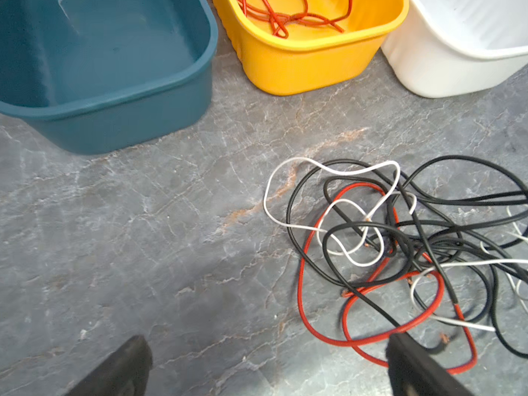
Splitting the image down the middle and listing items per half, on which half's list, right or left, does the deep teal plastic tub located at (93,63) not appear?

right

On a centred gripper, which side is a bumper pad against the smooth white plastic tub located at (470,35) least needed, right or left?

left

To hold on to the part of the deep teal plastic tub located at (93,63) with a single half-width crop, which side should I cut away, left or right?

right

